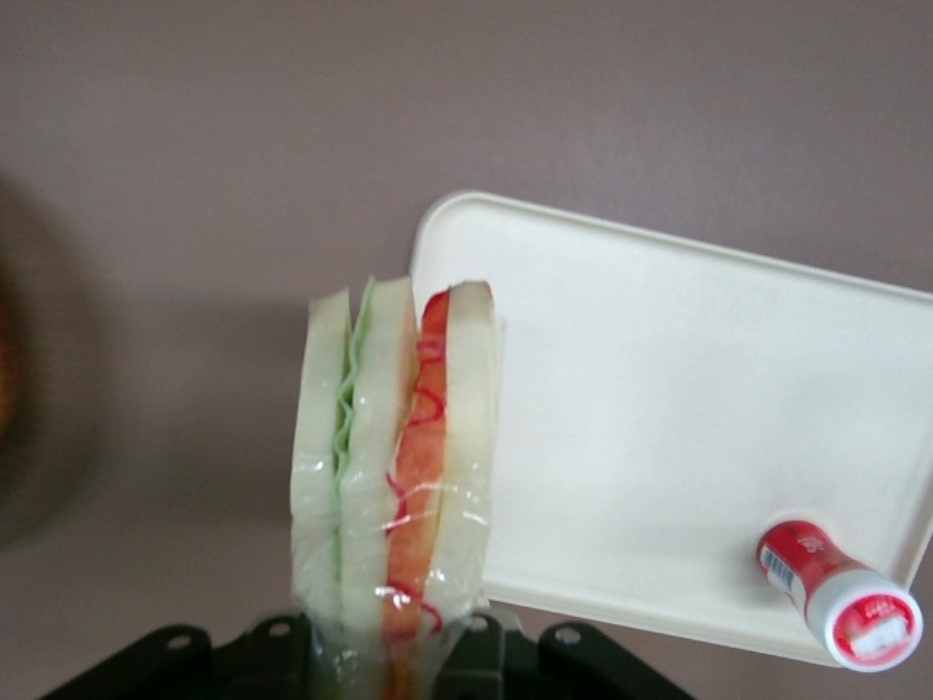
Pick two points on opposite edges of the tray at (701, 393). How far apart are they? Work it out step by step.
Actual size ≈ 27.3 cm
Edges: (624, 624), (702, 244)
Size in the image = sqrt((702 - 624)^2 + (624 - 244)^2) = 388 px
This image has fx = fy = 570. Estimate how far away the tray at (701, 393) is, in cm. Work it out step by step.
Distance = focal length * actual size / size in the image = 570 * 27.3 / 388 = 40.1 cm
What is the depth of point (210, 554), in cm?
40.4
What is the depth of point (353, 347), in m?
0.142
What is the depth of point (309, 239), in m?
0.365
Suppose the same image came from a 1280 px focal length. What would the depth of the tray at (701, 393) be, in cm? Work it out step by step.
Distance = focal length * actual size / size in the image = 1280 * 27.3 / 388 = 90.1 cm
